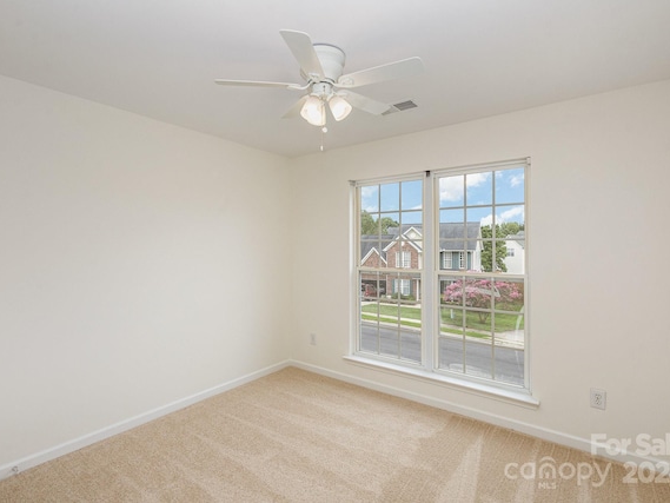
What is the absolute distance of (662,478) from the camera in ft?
7.31

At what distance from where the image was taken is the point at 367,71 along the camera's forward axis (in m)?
1.62

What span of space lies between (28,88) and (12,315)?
1.49 meters

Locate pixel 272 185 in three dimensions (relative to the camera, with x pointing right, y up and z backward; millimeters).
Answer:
(-733, 775, -4130)

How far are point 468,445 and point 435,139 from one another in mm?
2541

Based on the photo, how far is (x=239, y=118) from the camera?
2.97 metres

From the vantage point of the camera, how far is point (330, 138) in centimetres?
353

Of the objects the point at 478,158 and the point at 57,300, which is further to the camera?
the point at 478,158

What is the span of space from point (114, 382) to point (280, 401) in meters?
1.41

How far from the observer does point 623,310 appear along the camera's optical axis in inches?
95.1

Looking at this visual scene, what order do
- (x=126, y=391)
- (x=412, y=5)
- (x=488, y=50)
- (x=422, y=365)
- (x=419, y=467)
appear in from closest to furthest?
(x=412, y=5) < (x=488, y=50) < (x=419, y=467) < (x=126, y=391) < (x=422, y=365)

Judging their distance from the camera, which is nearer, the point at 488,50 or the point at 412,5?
the point at 412,5

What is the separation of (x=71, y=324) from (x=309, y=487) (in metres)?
2.01

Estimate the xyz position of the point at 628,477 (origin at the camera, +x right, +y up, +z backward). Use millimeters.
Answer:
(1874, -1445, -2241)

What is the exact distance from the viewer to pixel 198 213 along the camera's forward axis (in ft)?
11.0

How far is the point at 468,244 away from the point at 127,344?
3024mm

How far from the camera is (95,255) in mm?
2667

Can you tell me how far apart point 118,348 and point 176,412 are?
81 cm

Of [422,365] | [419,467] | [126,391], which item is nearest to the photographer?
[419,467]

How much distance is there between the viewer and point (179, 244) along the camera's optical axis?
127 inches

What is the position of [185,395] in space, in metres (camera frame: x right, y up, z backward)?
(-1.39, -1.34, -3.27)

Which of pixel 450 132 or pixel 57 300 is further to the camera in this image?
pixel 450 132

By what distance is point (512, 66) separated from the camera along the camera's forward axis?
2117mm
